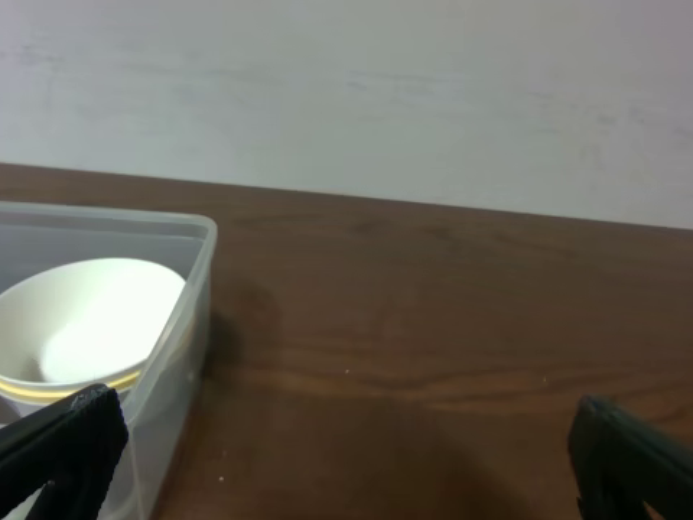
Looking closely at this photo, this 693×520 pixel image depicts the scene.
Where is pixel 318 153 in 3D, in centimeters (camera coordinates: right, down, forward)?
(-3.5, -13.3, 58.5)

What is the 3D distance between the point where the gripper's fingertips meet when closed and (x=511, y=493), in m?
0.23

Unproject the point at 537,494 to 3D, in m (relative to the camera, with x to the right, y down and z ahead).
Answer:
(0.111, 0.136, 0.271)

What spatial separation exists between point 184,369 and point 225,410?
4.3 centimetres

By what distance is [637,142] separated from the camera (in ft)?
1.83

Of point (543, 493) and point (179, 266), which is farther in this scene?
point (179, 266)

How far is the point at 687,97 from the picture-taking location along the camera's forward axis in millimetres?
529

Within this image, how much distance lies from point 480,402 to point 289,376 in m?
0.14

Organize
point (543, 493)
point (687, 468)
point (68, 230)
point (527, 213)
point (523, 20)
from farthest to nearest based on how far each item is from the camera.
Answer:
1. point (527, 213)
2. point (523, 20)
3. point (68, 230)
4. point (543, 493)
5. point (687, 468)

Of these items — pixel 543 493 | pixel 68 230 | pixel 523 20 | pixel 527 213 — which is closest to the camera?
pixel 543 493

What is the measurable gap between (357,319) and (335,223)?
177 millimetres

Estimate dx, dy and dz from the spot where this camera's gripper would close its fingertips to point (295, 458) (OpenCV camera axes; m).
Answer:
(-0.029, 0.084, 0.184)

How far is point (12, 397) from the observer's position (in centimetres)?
22.7

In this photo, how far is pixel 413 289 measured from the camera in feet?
1.46

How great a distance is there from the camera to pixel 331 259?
478 mm

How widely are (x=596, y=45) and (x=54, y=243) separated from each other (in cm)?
55.6

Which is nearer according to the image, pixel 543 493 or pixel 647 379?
pixel 543 493

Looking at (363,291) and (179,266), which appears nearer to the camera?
(179,266)

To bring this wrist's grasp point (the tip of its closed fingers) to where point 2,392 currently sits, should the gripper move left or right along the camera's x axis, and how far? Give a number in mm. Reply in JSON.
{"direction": "left", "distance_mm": 170}

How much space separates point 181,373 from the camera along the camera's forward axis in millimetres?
275

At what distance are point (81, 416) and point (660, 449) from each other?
95 millimetres

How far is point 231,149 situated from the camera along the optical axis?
0.59 meters

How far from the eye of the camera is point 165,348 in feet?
0.74

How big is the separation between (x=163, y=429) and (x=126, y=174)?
455 millimetres

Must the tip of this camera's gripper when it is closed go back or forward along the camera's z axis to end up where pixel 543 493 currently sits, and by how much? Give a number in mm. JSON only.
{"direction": "forward", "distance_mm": 178}

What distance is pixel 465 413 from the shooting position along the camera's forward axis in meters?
0.32

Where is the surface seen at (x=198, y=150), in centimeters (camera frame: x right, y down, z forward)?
(-18.9, -13.9, 59.4)
